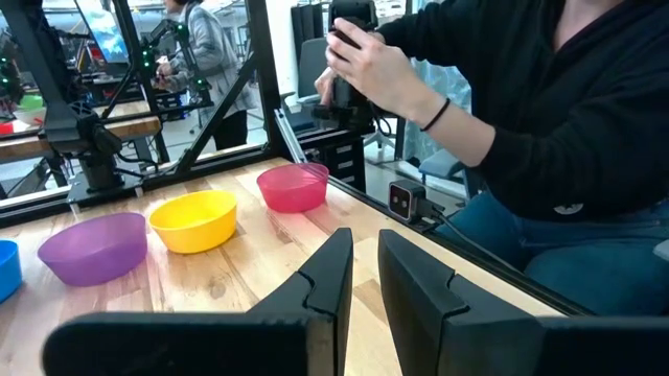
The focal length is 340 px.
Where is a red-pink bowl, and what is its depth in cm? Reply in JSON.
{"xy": [289, 191], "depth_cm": 51.9}
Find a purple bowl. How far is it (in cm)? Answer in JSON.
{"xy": [117, 245], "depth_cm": 40.4}
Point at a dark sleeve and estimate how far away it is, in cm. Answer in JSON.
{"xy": [602, 156], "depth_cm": 36.7}
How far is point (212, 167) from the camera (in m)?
0.759
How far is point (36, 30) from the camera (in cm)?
52.2
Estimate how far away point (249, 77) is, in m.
0.761
